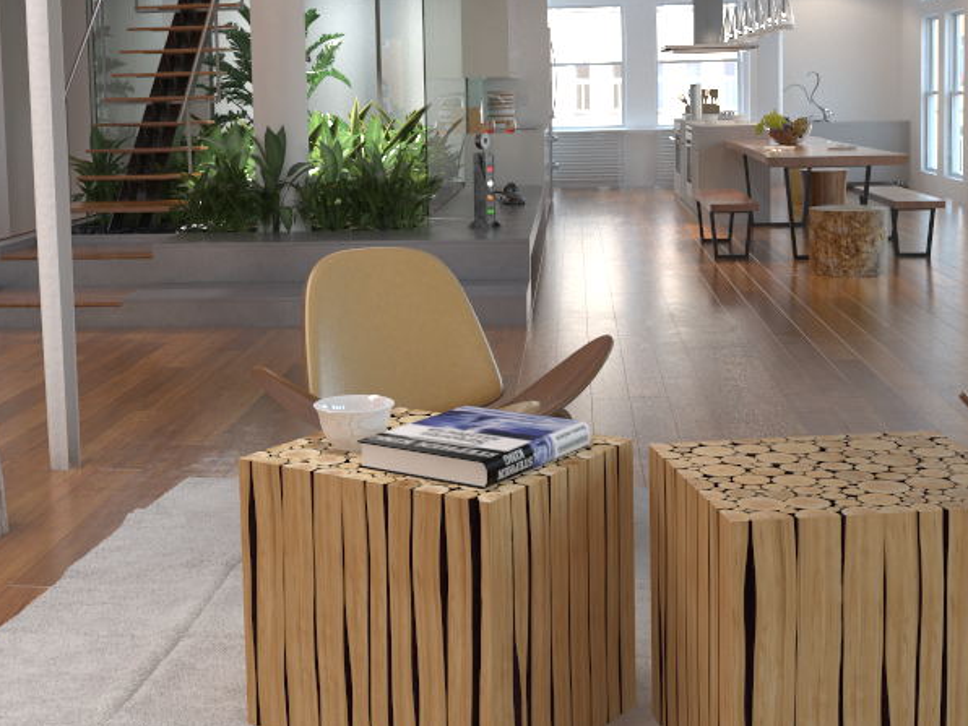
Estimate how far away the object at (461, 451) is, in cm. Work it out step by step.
Edges: (360, 447), (590, 434)
True size ~ 41.4 cm
Apparent size = sqrt((590 - 360)**2 + (447 - 434)**2) = 230 px
Focal length ~ 1440 px
Distance from the camera = focal length * true size / apparent size = 1440 * 41.4 / 230 = 259.2 cm
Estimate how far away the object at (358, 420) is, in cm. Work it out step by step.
Edges: (313, 406), (393, 406)
True size ~ 14.9 cm
Apparent size = 393 - 313 = 80 px
Distance from the camera = focal length * true size / apparent size = 1440 * 14.9 / 80 = 268.2 cm
